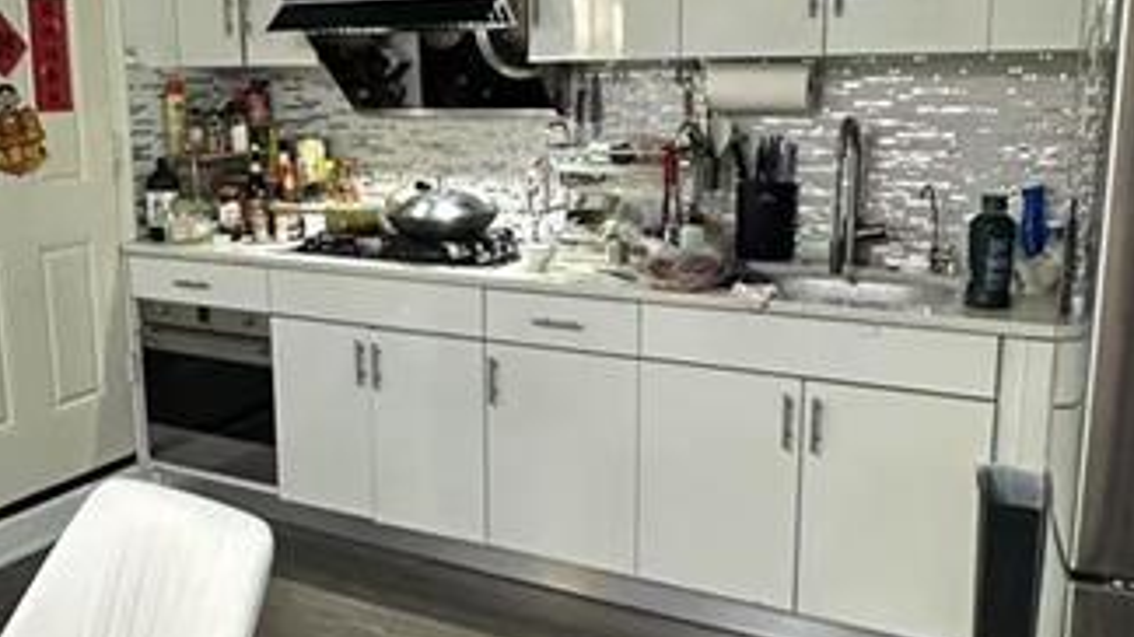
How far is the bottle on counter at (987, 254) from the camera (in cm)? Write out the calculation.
Edge pixels: (995, 194), (988, 313)
Actual size ≈ 28.8 cm
Apparent size = √((995 - 988)² + (313 - 194)²) = 119 px
Focal length ≈ 1100 px
Depth = focal length × actual size / apparent size = 1100 × 28.8 / 119 = 266.2 cm
